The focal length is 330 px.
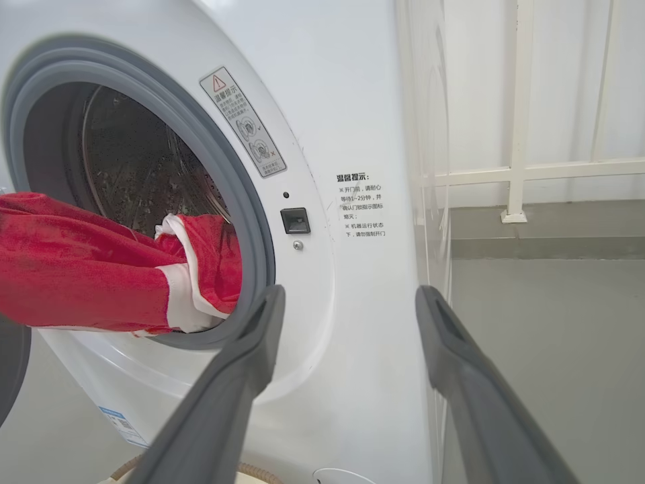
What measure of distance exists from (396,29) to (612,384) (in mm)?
681

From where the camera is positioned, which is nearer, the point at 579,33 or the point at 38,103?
the point at 38,103

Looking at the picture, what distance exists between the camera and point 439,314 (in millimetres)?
89

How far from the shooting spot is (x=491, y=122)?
2.668 feet

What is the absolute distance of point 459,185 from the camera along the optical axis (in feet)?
3.09

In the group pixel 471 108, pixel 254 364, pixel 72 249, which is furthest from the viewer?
pixel 471 108

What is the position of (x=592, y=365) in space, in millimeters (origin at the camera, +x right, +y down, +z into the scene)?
(492, 226, 565)

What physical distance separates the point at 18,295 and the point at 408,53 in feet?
1.03

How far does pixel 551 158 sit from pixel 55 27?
0.98 m

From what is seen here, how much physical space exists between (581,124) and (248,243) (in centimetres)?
88.6

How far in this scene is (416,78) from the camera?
0.620 ft

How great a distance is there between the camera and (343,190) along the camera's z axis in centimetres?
20.9

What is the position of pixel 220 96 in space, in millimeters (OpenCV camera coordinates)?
(-70, -101, 232)

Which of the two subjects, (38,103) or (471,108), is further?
(471,108)

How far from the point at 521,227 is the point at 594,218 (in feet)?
0.64

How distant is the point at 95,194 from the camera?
44.9 cm

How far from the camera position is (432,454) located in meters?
0.31

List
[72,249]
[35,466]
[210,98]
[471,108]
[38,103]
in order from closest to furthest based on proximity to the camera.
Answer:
[210,98] < [72,249] < [38,103] < [35,466] < [471,108]

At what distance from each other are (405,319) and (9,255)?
0.29 meters

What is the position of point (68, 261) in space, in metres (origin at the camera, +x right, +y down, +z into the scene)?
(-0.197, 0.015, 0.262)

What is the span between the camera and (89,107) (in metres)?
0.37

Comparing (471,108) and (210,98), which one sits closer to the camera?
(210,98)

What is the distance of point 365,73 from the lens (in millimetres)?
173
